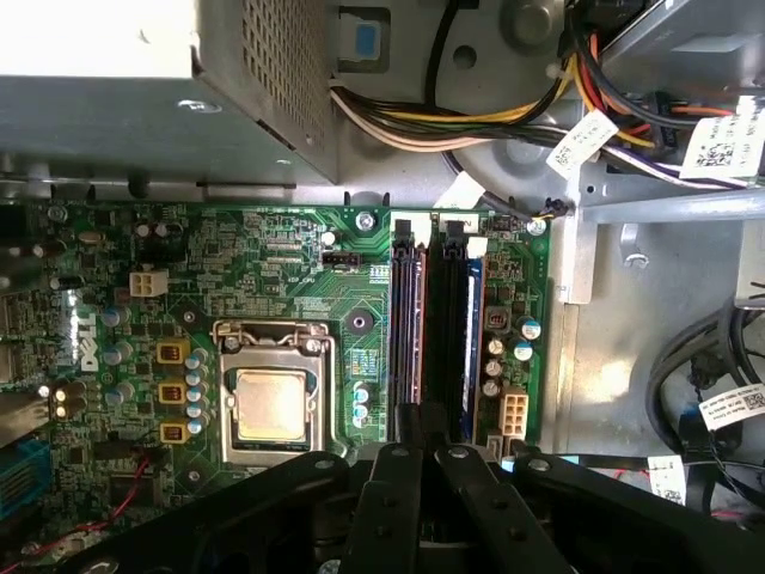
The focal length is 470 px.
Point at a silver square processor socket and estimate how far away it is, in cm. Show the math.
Pixel: (269, 395)
Opposite edges: (270, 370), (270, 440)
Span in the image = 440 - 370 = 70 px
Actual span: about 3.2 cm
Depth = focal length * actual span / span in the image = 470 * 3.2 / 70 = 21.5 cm
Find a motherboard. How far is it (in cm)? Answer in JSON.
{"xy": [216, 341], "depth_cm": 20.4}
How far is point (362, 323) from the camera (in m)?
0.206
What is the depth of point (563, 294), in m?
0.211
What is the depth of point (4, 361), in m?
0.208
